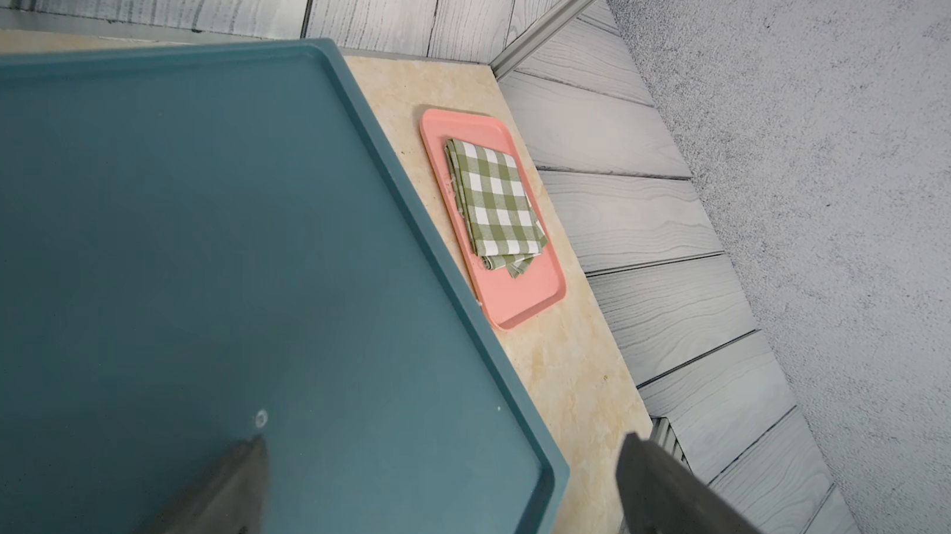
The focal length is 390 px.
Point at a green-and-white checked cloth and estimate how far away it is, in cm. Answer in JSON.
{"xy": [502, 224], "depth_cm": 57.5}
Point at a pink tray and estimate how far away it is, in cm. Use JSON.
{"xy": [514, 299], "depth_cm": 55.6}
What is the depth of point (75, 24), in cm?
29.5
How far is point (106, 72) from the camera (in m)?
0.108
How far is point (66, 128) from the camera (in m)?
0.098
